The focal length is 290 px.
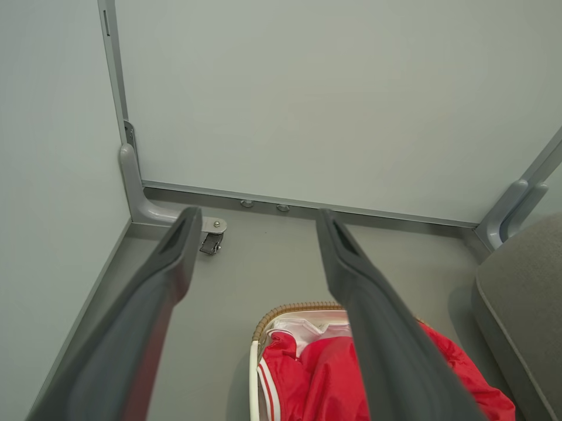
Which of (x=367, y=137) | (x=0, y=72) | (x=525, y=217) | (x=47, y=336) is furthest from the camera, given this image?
(x=525, y=217)

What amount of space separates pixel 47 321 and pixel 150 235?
0.334 meters

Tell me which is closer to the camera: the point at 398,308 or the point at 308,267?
the point at 398,308

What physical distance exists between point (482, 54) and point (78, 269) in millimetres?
798

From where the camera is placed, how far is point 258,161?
676 millimetres

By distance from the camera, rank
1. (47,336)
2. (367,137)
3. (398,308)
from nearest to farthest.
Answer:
(398,308) < (47,336) < (367,137)

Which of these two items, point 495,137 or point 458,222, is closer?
point 495,137

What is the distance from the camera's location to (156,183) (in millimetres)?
698

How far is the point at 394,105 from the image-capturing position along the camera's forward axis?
60.7 centimetres

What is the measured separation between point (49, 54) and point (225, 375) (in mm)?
524

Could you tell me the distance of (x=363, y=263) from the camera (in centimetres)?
8.3

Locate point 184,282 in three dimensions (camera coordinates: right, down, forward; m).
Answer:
(-0.029, 0.022, 0.086)

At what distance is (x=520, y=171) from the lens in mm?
743

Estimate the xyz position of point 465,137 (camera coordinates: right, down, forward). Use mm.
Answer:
(413, -164, 669)

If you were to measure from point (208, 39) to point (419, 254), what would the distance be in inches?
28.98

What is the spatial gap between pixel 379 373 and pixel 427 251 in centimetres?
86.1

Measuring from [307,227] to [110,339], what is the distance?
0.761m

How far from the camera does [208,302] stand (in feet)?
1.906

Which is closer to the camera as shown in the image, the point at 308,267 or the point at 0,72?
the point at 0,72

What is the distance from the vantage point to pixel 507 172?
742mm

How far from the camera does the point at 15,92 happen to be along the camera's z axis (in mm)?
240

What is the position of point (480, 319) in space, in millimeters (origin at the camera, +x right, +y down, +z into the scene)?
(400, 218, 607)

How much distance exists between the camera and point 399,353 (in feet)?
0.207
